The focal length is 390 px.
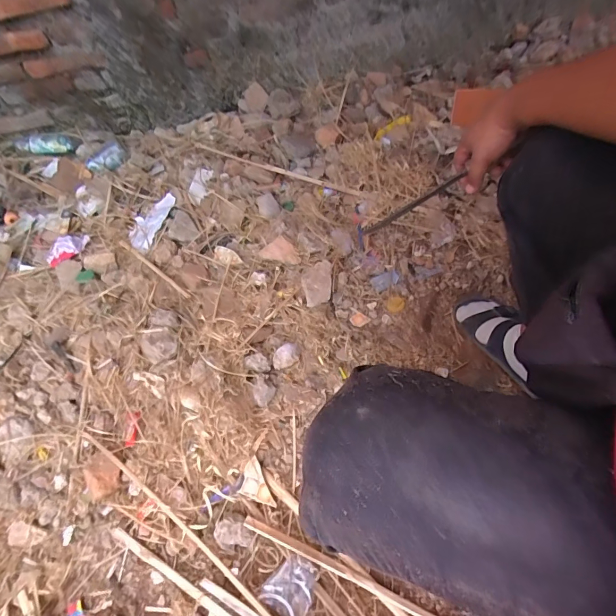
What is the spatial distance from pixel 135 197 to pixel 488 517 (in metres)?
1.110

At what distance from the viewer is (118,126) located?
1228 mm

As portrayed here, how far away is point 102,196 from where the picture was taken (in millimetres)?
1072

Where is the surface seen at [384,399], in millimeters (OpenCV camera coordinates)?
(67, 80, 340)

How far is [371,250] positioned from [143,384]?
57.5 centimetres

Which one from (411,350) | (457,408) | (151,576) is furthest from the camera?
(411,350)

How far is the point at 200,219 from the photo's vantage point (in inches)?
39.75

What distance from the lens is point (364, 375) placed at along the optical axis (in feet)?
1.227

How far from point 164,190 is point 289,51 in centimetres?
59.2

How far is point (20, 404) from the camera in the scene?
795 millimetres

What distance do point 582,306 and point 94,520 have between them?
802 mm

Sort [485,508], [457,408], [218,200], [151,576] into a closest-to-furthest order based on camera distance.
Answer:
[485,508], [457,408], [151,576], [218,200]

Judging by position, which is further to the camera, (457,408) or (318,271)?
(318,271)

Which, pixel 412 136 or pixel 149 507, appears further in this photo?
pixel 412 136

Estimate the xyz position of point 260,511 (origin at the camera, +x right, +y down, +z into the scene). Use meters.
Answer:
(-0.083, 0.355, 0.680)

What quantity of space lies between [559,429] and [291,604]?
0.494 metres

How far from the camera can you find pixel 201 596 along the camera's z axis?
62.4cm

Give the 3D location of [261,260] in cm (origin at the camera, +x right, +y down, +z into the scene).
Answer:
(-10.7, -11.1, 90.4)

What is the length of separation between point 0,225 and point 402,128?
1.151 metres

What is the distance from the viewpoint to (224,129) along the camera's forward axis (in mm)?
1165

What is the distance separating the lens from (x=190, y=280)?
88.4 cm

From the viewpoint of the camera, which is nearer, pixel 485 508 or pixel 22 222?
pixel 485 508

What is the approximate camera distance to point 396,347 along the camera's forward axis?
820 millimetres
